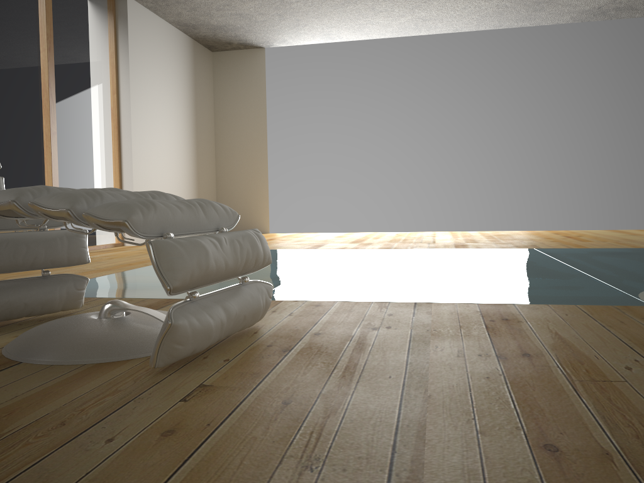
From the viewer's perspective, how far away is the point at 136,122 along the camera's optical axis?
5567 mm

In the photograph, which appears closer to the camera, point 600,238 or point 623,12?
point 600,238

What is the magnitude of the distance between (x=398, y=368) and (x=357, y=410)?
273mm

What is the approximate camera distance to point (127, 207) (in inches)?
50.6

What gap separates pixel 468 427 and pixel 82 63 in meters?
5.03

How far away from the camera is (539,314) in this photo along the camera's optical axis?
1.82 metres

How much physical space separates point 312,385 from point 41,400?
0.53m

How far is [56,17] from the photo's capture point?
15.3 ft

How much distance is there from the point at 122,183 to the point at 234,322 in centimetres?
446

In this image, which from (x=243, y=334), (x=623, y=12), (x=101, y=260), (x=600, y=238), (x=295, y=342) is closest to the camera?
(x=295, y=342)

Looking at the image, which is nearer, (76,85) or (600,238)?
(76,85)

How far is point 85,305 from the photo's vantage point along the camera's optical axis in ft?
7.05

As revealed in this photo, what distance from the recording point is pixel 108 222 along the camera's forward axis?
1259mm

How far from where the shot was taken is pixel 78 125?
16.1 ft

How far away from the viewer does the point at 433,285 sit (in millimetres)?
2495

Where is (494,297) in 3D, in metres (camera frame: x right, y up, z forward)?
(0.66, -0.28, 2.15)

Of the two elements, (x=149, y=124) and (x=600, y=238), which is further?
(x=149, y=124)

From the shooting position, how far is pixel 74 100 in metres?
4.86

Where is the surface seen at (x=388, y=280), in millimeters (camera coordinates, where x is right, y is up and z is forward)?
(317, -268, 2665)

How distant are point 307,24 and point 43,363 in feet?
18.9

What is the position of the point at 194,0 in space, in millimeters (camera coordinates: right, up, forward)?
(-1290, 2256, 5619)

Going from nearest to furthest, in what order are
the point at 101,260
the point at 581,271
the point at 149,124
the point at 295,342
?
the point at 295,342
the point at 581,271
the point at 101,260
the point at 149,124

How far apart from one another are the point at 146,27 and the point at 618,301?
5303 mm
